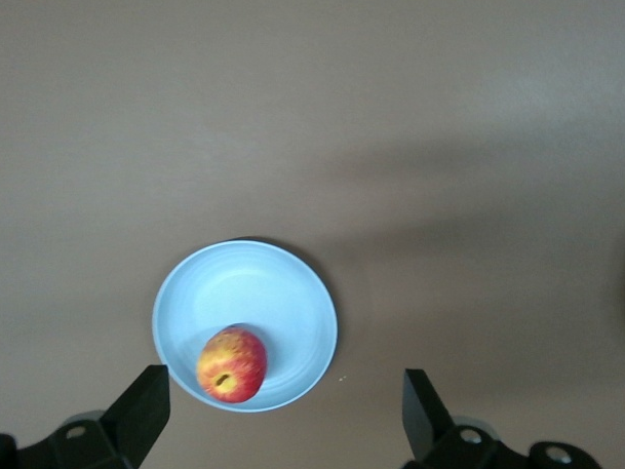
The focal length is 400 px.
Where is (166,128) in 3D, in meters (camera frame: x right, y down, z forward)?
(-0.153, -0.111, 0.418)

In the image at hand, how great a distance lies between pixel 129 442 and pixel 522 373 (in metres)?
0.470

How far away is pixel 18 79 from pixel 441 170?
451 mm

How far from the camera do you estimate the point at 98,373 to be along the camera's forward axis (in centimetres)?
47.1

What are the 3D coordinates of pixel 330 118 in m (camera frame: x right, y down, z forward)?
(0.019, -0.120, 0.413)

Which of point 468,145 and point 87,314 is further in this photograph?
point 87,314

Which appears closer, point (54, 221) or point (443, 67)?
point (443, 67)

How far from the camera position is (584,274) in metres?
0.439

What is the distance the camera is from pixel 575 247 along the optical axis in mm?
434

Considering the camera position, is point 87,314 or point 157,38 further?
point 87,314

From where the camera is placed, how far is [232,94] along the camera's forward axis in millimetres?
411

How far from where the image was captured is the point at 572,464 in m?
0.092

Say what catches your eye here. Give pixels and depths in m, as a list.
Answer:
- apple (232, 365): 0.394 m

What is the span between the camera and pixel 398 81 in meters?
0.406

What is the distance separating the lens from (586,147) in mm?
414

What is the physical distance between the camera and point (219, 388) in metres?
0.404

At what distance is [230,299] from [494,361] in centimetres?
31.5

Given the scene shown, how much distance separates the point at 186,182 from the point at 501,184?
0.337m
